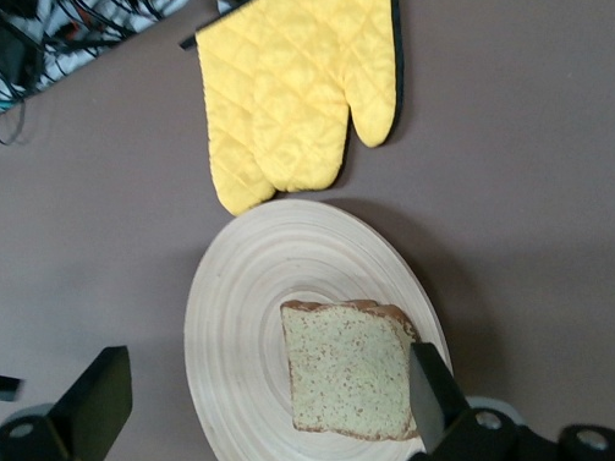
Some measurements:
**Question:** The plate at (305, 251) within 710 millimetres of the fingers' ends?
**Answer:** yes

